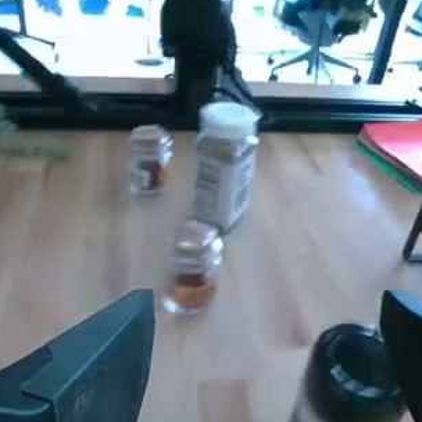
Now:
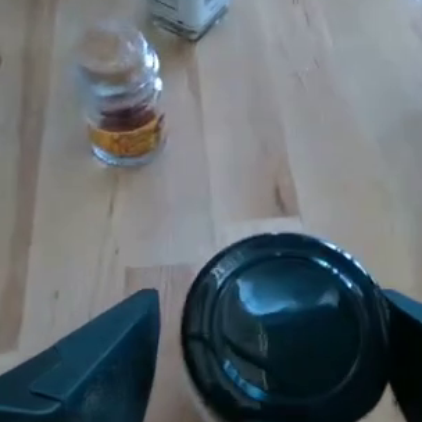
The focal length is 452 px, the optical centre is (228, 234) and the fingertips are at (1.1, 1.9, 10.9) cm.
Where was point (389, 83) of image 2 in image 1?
[359, 261]
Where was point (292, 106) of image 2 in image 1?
[297, 275]
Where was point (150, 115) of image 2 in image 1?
[209, 279]
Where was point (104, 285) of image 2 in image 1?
[184, 393]
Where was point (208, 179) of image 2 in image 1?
[247, 323]
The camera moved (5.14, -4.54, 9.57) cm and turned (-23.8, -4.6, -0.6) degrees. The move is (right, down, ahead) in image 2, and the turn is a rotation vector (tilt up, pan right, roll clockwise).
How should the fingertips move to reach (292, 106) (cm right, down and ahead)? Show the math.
Match in image 1: (297, 275)
Lens distortion: small
Corrected for the turn = (297, 275) rotated by (23.8, 4.6, 0.6) degrees = (340, 82)
Parallax in x = 340 - 292 = 48 px
Pixels from centre = 340 - 228 = 112 px
Depth = (focal length * move right - pixels from centre * move ahead) / parallax = (452 * 5.14 - 112 * 9.57) / 48 = (2323.28 - 1071.84) / 48 = 1251.44 / 48 = 26.1 cm
Right of the camera = (x - centre x) * depth / focal length = (292 - 228) * 26.1 / 452 = 3.7 cm
Down from the camera = (y - centre y) * depth / focal length = (106 - 234) * 26.1 / 452 = -7.4 cm
Offset = (right, down, depth) - fingertips = (3.7, -7.4, 26.1) - (1.1, 1.9, 10.9) = (2.6, -9.3, 15.2) cm
Is that point where the fingertips would close? no
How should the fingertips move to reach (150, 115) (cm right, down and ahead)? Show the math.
Match in image 1: (209, 279)
Lens distortion: small
Corrected for the turn = (209, 279) rotated by (23.8, 4.6, 0.6) degrees = (246, 86)
Parallax in x = 246 - 150 = 96 px
Pixels from centre = 246 - 228 = 18 px
Depth = (focal length * move right - pixels from centre * move ahead) / parallax = (452 * 5.14 - 18 * 9.57) / 96 = (2323.28 - 172.26) / 96 = 2151.02 / 96 = 22.4 cm
Right of the camera = (x - centre x) * depth / focal length = (150 - 228) * 22.4 / 452 = -3.9 cm
Down from the camera = (y - centre y) * depth / focal length = (115 - 234) * 22.4 / 452 = -5.9 cm
Offset = (right, down, depth) - fingertips = (-3.9, -5.9, 22.4) - (1.1, 1.9, 10.9) = (-5.0, -7.8, 11.5) cm
Is that point where the fingertips would close? no
